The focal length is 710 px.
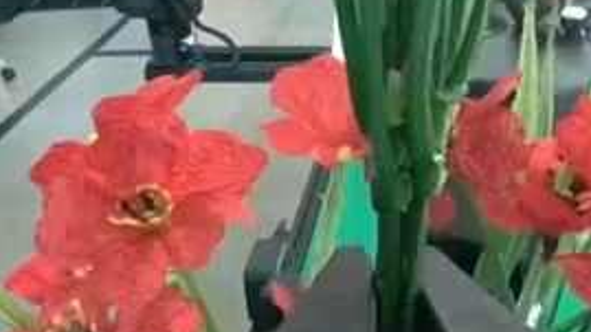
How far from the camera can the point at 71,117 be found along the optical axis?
9.413 feet

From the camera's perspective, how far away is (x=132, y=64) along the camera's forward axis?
3.326 metres

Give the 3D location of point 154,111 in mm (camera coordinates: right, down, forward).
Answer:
(-22, -9, 115)

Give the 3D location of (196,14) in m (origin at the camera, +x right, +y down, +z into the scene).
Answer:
(-0.126, -0.193, 0.912)

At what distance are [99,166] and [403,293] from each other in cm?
5.2

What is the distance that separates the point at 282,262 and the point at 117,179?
41.6 cm

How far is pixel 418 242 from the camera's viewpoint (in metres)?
0.093

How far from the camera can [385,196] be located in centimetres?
9.1

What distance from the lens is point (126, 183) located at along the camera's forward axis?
11.5cm

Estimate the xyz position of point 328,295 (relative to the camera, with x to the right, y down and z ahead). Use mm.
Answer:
(4, 16, 86)

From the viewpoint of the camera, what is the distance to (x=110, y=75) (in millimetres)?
3235

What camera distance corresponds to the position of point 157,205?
0.115m

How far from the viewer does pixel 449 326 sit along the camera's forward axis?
0.264 ft

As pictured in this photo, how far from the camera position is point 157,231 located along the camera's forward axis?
11.5 cm
